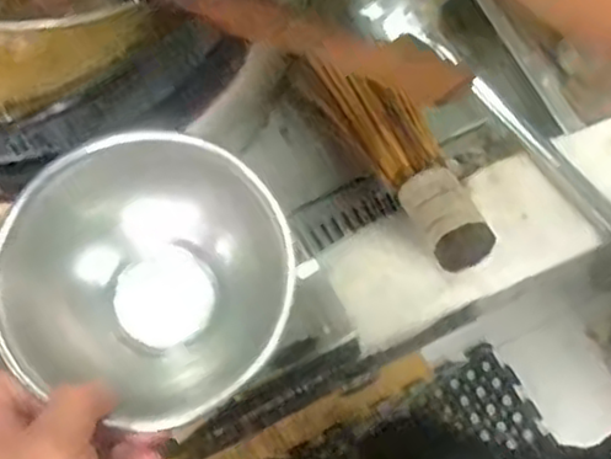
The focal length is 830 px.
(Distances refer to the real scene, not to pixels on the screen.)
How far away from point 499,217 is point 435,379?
71.6cm

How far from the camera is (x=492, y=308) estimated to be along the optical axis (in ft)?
4.571

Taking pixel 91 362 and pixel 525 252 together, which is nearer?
pixel 91 362

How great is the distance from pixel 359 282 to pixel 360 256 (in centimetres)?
2.2

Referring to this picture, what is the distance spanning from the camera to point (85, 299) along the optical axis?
443 mm

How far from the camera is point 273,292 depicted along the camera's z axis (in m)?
0.427

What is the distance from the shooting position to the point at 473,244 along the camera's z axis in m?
0.639

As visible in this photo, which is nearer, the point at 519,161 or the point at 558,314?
the point at 519,161

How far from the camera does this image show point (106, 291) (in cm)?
45.9

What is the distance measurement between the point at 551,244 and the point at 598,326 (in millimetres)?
746

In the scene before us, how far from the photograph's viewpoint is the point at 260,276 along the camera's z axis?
1.418 feet

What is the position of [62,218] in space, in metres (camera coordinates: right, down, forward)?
(-0.127, -0.006, 0.433)

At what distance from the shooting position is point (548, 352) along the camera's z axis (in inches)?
54.13

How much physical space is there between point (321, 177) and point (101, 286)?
0.363 meters

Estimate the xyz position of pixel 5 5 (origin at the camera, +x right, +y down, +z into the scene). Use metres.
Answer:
(-0.226, -0.169, 0.623)

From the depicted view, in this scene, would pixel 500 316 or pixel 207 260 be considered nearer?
pixel 207 260

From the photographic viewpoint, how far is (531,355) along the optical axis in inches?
54.00

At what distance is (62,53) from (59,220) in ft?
0.704

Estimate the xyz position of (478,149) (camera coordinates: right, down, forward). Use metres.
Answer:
(0.162, -0.075, 0.770)

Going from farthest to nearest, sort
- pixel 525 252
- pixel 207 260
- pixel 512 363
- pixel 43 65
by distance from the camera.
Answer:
pixel 512 363
pixel 525 252
pixel 43 65
pixel 207 260

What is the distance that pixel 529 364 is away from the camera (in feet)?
4.476

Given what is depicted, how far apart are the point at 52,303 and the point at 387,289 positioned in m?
0.314

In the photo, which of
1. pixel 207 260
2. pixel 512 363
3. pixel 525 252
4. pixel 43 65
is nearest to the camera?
pixel 207 260
